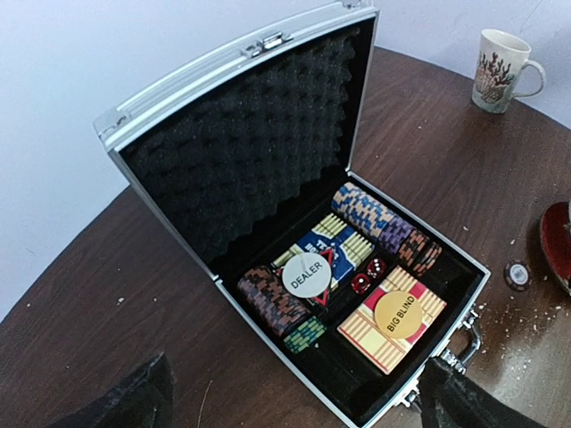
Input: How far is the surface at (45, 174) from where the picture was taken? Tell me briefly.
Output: The surface at (45, 174) sits about 0.334 metres away.
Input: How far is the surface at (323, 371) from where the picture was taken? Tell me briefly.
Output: The surface at (323, 371) sits about 0.257 metres away.
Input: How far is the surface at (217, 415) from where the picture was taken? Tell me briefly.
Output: The surface at (217, 415) sits about 0.252 metres away.
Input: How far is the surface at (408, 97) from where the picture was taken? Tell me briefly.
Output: The surface at (408, 97) sits about 0.492 metres away.
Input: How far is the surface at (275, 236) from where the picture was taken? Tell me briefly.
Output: The surface at (275, 236) sits about 0.314 metres away.
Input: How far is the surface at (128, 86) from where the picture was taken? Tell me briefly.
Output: The surface at (128, 86) sits about 0.377 metres away.
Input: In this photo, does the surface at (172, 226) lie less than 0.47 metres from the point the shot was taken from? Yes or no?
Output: yes
